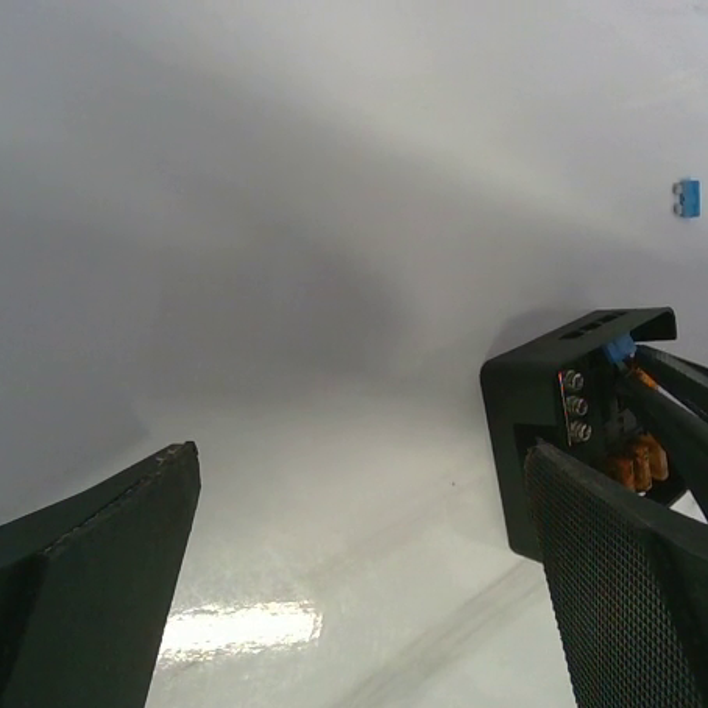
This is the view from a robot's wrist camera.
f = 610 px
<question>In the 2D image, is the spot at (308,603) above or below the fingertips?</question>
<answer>below</answer>
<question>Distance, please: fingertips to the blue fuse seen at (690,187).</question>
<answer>approx. 26.7 centimetres</answer>
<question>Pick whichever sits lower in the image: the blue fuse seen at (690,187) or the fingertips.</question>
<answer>the fingertips</answer>
